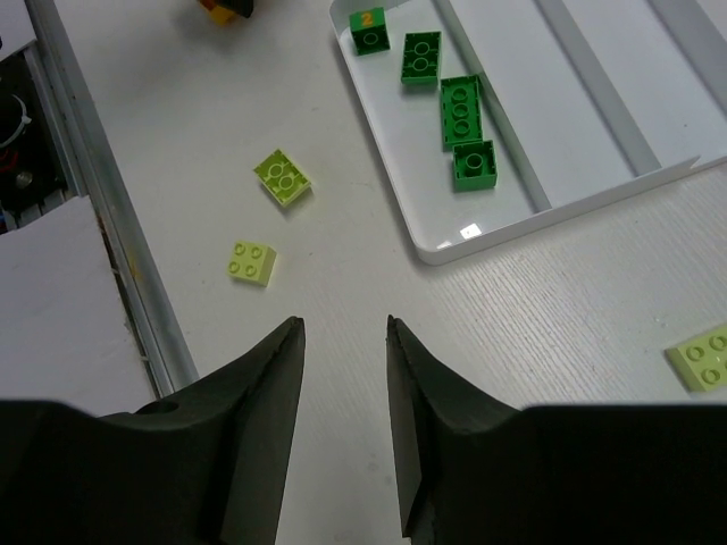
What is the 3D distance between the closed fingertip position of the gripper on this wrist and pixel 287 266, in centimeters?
24.5

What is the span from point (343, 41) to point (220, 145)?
0.517ft

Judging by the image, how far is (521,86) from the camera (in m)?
0.38

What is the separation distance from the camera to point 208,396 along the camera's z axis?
0.269 ft

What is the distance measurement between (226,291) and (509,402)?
250mm

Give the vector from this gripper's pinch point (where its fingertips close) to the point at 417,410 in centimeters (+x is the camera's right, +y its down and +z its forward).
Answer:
(1.6, 0.6, -7.2)

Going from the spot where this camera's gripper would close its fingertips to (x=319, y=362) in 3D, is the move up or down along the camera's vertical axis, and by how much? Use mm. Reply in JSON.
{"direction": "down", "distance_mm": 50}

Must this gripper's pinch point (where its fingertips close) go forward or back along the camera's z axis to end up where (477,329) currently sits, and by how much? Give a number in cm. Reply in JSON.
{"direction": "forward", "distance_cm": 19.0}

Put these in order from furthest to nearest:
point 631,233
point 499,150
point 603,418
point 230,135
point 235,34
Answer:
point 235,34
point 230,135
point 499,150
point 631,233
point 603,418

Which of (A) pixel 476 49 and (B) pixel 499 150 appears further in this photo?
(A) pixel 476 49

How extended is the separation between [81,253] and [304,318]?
0.791 ft

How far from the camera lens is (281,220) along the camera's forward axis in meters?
0.40

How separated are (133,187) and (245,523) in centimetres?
44.0

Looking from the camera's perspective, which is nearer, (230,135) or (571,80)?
(571,80)

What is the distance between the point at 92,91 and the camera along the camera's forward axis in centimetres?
48.8

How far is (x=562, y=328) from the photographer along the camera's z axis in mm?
327

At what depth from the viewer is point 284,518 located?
333mm

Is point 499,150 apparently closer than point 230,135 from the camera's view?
Yes

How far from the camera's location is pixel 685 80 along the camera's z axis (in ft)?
1.16

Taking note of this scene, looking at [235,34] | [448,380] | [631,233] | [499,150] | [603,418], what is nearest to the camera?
[603,418]

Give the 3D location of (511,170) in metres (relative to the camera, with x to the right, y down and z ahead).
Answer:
(0.121, -0.089, 0.363)

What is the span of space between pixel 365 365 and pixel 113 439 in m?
0.31

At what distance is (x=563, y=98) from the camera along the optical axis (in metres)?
0.37

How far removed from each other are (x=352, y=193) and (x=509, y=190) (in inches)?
5.17

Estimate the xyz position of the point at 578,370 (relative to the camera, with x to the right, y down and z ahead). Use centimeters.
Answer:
(15.4, 6.6, 31.7)

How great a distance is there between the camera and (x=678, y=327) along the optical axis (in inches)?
12.25

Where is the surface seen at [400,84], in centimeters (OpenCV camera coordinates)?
(3.3, -17.9, 40.6)
